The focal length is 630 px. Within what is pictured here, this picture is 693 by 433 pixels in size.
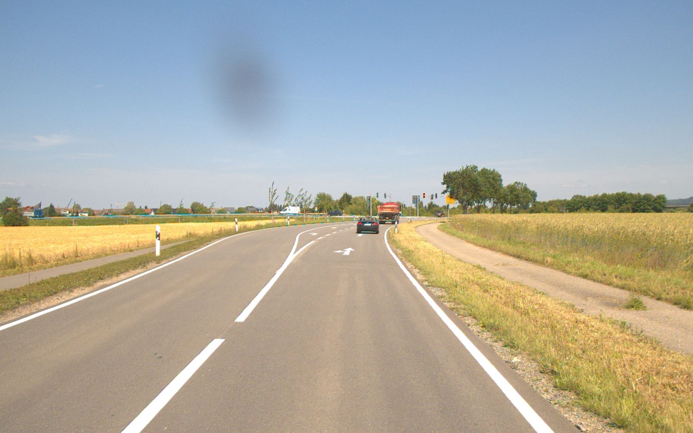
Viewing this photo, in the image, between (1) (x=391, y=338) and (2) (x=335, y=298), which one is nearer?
(1) (x=391, y=338)

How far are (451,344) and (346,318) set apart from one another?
2.16 m

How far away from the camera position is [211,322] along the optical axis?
28.5 feet

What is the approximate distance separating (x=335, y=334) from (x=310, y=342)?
0.61m

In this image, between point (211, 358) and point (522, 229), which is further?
point (522, 229)

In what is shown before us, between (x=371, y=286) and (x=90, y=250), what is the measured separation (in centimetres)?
2747

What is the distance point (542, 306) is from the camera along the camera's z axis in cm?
1049

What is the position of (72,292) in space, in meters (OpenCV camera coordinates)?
(-5.11, 1.35, 11.76)

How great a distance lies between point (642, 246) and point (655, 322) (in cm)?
960

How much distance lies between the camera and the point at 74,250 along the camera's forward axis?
3295 cm

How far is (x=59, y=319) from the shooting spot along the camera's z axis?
8.80 metres

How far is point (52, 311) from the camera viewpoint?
9.39 m

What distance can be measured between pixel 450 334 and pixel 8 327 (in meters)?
5.74

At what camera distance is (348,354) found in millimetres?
6800

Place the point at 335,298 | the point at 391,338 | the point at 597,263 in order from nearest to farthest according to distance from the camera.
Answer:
the point at 391,338 < the point at 335,298 < the point at 597,263

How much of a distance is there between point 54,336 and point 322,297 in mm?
4678

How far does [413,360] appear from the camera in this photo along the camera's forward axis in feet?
21.3

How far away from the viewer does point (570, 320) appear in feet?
30.1

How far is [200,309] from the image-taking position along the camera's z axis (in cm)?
978

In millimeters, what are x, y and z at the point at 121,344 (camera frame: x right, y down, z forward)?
(-2582, 1399, 7235)

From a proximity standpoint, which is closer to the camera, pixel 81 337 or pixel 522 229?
pixel 81 337

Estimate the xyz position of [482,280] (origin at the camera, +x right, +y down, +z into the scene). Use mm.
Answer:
(3119, 1415, 14316)

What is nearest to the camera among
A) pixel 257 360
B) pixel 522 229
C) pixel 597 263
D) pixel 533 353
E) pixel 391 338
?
pixel 257 360
